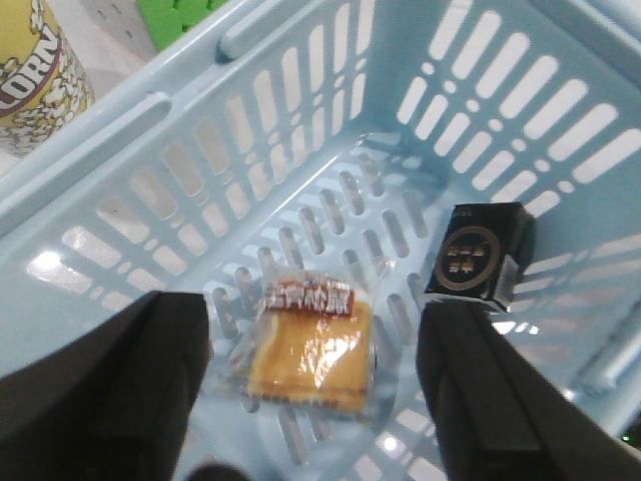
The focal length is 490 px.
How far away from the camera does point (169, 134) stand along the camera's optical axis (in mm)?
223

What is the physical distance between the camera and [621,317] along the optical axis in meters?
0.196

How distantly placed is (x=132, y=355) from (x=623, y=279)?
0.215m

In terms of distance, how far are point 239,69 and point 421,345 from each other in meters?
0.163

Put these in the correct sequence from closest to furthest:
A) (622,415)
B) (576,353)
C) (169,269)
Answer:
(622,415) → (576,353) → (169,269)

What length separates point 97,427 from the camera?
0.073m

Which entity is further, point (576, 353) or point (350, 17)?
point (350, 17)

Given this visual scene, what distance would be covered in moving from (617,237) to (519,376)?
0.213 m

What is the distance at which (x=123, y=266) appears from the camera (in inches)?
10.81

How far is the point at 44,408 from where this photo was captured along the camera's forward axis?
2.68 inches

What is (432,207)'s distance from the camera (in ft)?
1.255

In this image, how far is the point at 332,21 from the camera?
0.257m

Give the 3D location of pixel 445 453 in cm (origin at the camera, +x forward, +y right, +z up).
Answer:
(9.1, 2.3, -4.3)

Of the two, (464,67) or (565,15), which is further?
(464,67)

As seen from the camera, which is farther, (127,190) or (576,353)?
(127,190)

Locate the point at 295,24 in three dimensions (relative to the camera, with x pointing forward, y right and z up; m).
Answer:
(0.235, -0.012, 0.092)

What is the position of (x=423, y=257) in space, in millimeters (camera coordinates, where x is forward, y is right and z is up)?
(369, 77, -29)

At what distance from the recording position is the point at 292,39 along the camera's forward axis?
0.795ft

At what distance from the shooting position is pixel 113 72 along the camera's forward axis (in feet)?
1.350

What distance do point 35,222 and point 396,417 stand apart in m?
0.249

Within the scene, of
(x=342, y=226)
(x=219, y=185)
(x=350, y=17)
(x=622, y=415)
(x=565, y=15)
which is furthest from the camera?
(x=342, y=226)

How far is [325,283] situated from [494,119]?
0.478 ft

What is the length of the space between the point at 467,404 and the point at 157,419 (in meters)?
0.049
